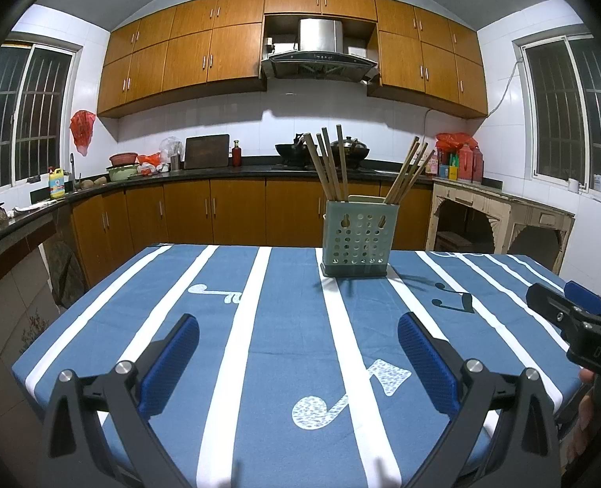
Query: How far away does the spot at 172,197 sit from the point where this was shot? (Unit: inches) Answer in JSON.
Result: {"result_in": 60.1}
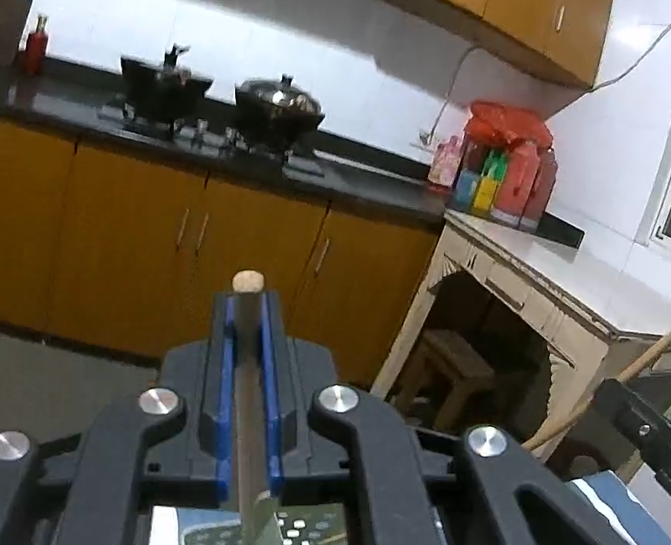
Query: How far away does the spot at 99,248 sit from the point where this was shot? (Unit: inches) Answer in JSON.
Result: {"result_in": 50.1}
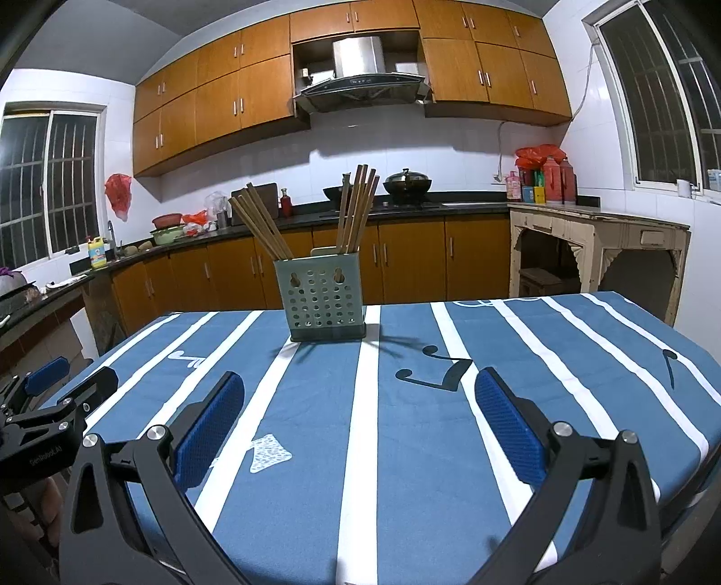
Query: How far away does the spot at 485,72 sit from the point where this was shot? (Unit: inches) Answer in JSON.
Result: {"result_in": 50.9}
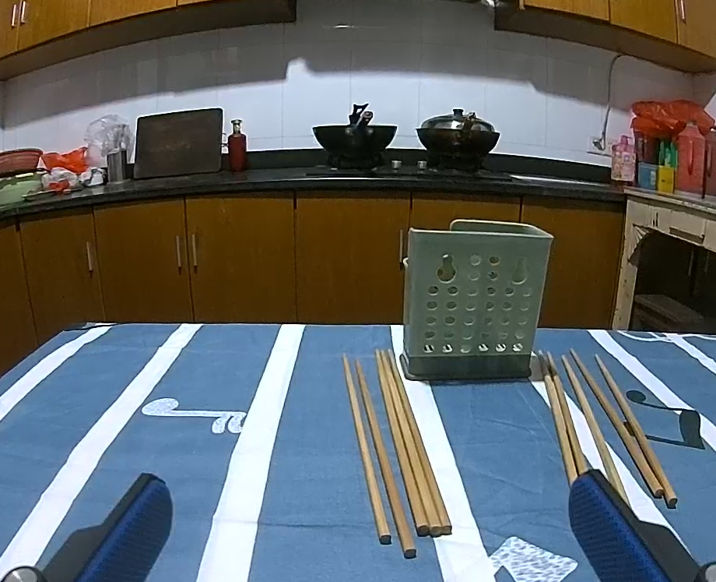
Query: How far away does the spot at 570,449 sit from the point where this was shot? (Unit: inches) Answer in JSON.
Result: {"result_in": 12.6}
